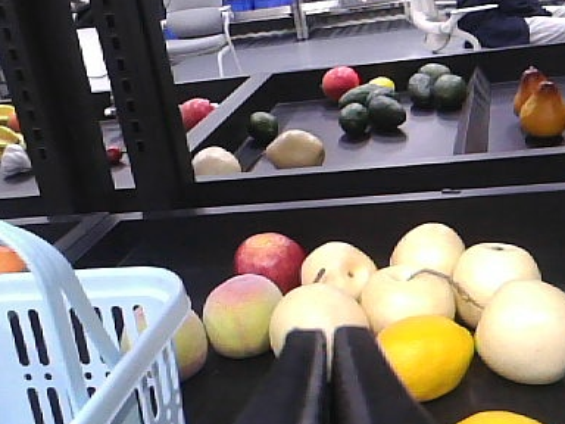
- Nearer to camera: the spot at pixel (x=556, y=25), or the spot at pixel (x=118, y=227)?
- the spot at pixel (x=118, y=227)
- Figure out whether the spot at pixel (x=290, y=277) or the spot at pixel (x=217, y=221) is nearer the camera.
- the spot at pixel (x=290, y=277)
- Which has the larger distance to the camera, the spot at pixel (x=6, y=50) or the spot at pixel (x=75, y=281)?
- the spot at pixel (x=6, y=50)
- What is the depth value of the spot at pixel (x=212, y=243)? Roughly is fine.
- approx. 876 mm
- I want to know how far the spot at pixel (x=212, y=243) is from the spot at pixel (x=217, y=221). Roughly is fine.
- approx. 30 mm
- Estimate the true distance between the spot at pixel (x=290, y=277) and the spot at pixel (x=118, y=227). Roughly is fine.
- approx. 254 mm
